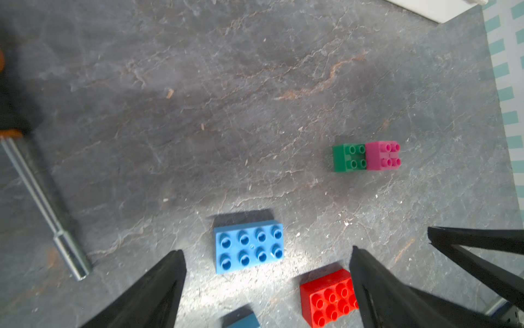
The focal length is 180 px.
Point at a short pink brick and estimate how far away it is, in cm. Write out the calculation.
Location: (383, 158)
Edge pixels: (365, 156), (398, 154)
Size in pixels = √((398 - 365)² + (156 - 154)²) = 33 px
Real size ≈ 3.8 cm
Distance = focal length · real size / size in pixels = 180 · 3.8 / 33 = 20.7 cm
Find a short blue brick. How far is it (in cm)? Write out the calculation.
Location: (248, 244)
Edge pixels: (215, 251), (283, 241)
Size in pixels = √((283 - 215)² + (251 - 241)²) = 69 px
Real size ≈ 6.3 cm
Distance = focal length · real size / size in pixels = 180 · 6.3 / 69 = 16.4 cm
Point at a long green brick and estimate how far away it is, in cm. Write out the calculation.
Location: (348, 153)
Edge pixels: (333, 159), (365, 156)
Size in pixels = √((365 - 333)² + (159 - 156)²) = 32 px
Real size ≈ 3.9 cm
Distance = focal length · real size / size in pixels = 180 · 3.9 / 32 = 21.9 cm
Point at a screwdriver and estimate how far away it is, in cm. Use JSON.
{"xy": [64, 239], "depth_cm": 12.6}
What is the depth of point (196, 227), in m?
0.167
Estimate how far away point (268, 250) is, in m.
0.170
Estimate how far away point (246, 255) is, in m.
0.158
